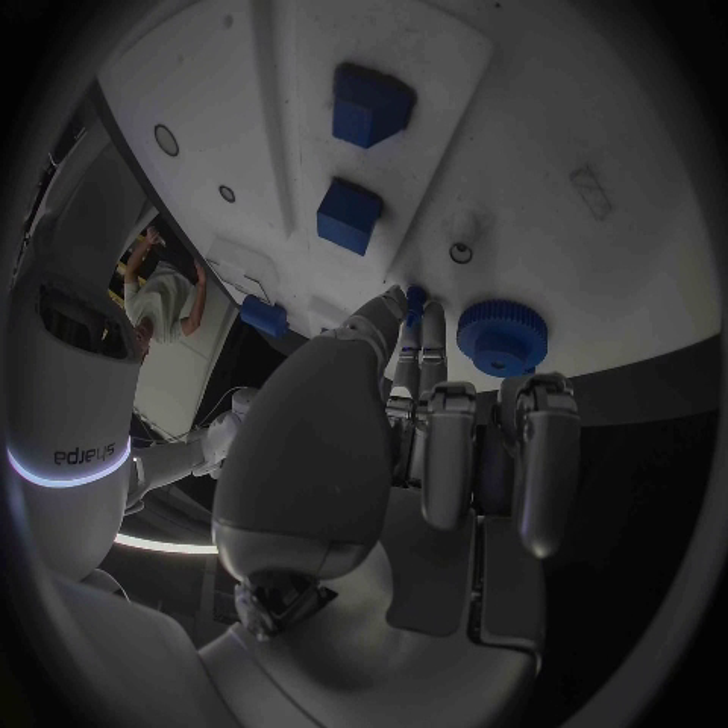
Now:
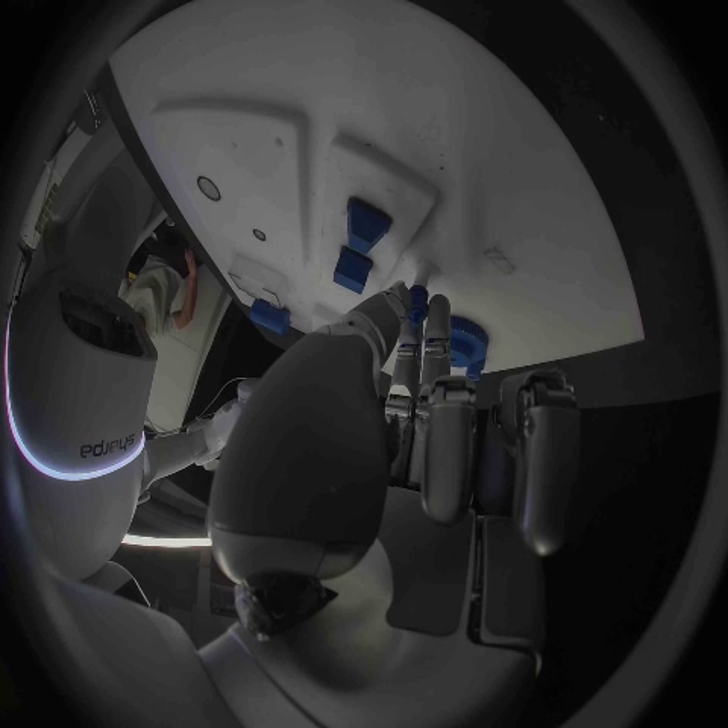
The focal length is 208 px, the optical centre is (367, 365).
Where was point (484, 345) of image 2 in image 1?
[543, 339]
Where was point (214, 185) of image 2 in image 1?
[170, 134]
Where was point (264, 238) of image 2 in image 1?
[233, 198]
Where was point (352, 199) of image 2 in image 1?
[340, 69]
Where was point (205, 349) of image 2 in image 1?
[214, 356]
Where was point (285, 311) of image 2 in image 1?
[280, 309]
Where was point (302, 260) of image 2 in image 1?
[282, 222]
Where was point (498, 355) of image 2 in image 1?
[553, 360]
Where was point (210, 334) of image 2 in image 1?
[219, 341]
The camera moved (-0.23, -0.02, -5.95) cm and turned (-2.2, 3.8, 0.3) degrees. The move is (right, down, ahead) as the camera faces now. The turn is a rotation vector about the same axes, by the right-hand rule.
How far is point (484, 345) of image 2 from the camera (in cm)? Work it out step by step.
In image 1: (543, 339)
Lens distortion: too large to triangulate
Depth ≈ 16.0 cm
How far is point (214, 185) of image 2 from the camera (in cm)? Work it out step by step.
In image 1: (170, 134)
Lens distortion: too large to triangulate
Depth ≈ 9.8 cm
